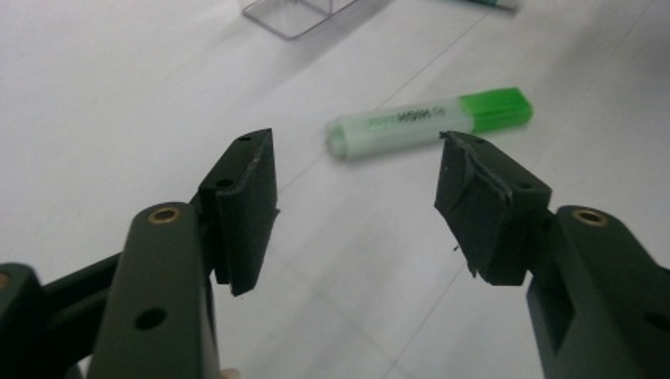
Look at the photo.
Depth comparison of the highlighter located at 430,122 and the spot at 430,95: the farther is the spot at 430,95.
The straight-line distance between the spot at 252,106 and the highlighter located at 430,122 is 0.107 m.
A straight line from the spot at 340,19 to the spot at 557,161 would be 0.180 m long.
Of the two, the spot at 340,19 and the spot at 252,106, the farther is the spot at 340,19.
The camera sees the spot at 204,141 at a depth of 0.196 m.
